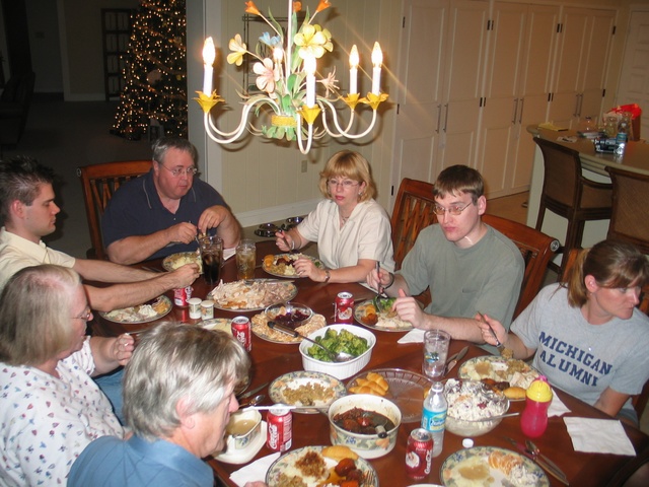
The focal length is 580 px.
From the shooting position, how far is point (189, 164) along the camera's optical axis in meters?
2.77

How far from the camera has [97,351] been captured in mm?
1858

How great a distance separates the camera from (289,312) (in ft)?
7.00

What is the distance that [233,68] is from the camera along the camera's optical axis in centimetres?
491

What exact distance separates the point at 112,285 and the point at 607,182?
3790mm

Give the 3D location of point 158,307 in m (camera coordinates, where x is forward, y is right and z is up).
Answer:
(2.19, -0.63, -0.24)

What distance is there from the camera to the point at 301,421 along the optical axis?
1583 mm

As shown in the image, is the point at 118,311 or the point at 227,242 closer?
the point at 118,311

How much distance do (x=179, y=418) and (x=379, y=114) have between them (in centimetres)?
464

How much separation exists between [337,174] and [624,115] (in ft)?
10.9

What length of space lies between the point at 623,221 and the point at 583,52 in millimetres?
4264

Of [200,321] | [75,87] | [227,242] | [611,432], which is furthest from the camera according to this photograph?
[75,87]

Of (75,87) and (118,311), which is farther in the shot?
(75,87)

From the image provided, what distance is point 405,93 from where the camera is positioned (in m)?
5.40

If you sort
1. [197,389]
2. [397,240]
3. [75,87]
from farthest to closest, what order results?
[75,87] > [397,240] > [197,389]

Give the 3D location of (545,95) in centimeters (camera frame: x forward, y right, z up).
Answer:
(682, 261, 175)

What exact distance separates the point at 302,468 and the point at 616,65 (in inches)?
309

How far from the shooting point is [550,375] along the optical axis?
6.58ft

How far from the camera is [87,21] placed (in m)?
11.7

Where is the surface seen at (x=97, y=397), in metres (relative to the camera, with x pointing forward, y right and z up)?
(1.70, -0.67, -0.45)

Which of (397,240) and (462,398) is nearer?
(462,398)

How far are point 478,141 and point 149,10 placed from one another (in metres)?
4.16

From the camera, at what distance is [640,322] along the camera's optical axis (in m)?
1.84
